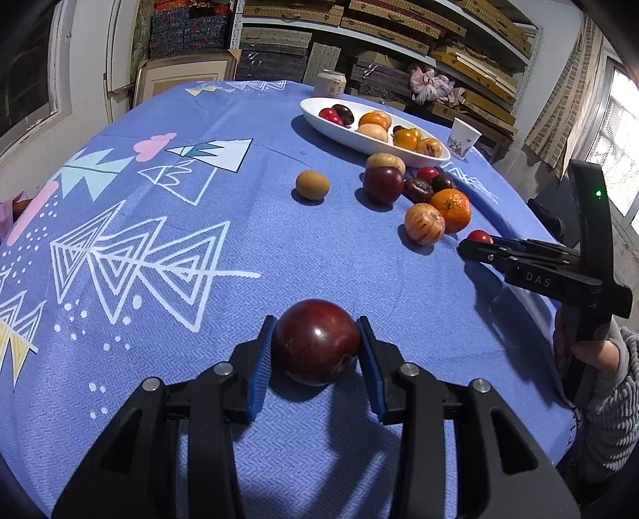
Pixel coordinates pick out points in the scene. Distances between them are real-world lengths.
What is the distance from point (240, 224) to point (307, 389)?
0.123 metres

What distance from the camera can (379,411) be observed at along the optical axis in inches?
2.55

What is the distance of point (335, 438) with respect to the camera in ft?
0.305

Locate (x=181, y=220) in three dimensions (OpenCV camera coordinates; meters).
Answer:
(-0.101, -0.032, 0.165)

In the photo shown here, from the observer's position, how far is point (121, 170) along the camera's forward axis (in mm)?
192

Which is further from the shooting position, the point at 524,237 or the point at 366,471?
the point at 524,237

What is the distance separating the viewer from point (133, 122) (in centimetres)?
27.2

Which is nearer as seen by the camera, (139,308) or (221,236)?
(139,308)

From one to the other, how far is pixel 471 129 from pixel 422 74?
44.55 inches

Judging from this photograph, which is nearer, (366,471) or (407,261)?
(366,471)

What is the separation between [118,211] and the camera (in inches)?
6.11

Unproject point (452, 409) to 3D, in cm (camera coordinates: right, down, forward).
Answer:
(4.5, 4.8, 6.0)

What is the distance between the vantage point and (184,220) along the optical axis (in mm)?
166

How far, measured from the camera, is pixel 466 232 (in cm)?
24.1

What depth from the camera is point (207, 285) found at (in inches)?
5.32

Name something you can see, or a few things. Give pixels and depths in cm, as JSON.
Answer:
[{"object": "blue tablecloth", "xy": [200, 359], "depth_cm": 10.6}, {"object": "dark red plum", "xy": [316, 341], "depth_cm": 9.1}]

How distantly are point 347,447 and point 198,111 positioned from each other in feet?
1.563

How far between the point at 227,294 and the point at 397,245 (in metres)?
0.137
